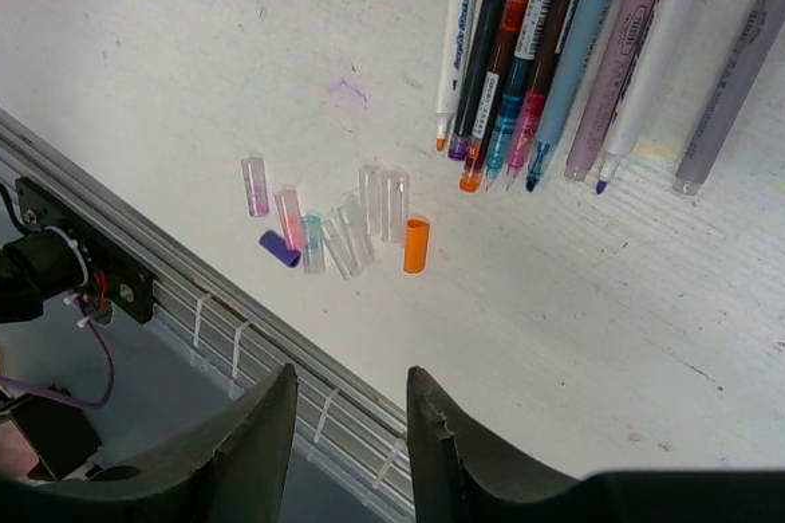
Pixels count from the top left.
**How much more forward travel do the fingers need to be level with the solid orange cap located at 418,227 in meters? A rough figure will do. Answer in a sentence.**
In the pointing direction, the distance still to close between the jaws and the solid orange cap located at 418,227 is 0.15 m.

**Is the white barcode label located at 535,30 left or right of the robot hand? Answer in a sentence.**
Aligning the TCP with the white barcode label located at 535,30 requires a shift to the right.

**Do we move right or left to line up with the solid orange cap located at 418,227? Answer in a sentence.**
In this image, the solid orange cap located at 418,227 sits on the gripper's right.

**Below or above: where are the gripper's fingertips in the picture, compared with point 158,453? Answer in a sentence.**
The gripper's fingertips appear above point 158,453 in the picture.

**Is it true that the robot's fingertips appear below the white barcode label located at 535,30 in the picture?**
Yes.

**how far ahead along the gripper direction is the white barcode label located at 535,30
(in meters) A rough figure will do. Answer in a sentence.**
Along where the gripper points, the separation between its tips and the white barcode label located at 535,30 is 0.15 m.

